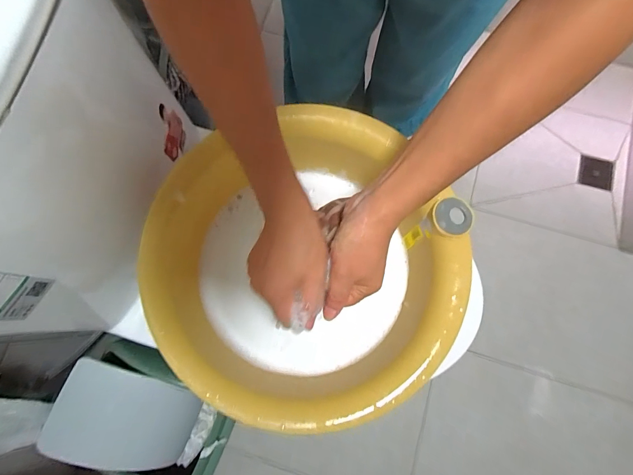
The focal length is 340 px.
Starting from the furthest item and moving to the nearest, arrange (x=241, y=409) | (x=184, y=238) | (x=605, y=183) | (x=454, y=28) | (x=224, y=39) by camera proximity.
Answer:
(x=605, y=183), (x=454, y=28), (x=184, y=238), (x=241, y=409), (x=224, y=39)

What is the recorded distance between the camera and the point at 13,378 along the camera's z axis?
0.56m

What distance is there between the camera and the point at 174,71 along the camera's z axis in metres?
0.59

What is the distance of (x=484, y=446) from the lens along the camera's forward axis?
0.89 metres

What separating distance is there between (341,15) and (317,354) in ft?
1.58

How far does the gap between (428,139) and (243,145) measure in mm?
151

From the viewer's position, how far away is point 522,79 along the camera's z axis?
0.22 m

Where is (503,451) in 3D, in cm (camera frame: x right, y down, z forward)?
(48.7, 55.9, 88.5)

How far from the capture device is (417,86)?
22.63 inches

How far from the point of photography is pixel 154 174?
48.5 centimetres

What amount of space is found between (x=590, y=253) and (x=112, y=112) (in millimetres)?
1196

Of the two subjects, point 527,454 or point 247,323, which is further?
point 527,454

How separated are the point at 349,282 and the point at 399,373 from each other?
0.14 m

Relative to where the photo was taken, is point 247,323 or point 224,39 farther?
point 247,323

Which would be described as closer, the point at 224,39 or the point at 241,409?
the point at 224,39

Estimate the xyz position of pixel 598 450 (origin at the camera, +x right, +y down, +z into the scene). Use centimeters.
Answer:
(70.5, 53.3, 84.9)

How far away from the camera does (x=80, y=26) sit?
1.106ft

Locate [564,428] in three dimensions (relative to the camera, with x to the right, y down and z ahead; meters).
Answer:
(0.638, 0.490, 0.871)

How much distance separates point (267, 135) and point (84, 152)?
0.24 meters

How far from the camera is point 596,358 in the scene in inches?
34.76

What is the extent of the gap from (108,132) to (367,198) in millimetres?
327

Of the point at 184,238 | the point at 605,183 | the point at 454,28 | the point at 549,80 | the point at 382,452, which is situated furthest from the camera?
the point at 605,183

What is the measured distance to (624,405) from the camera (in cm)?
84.9
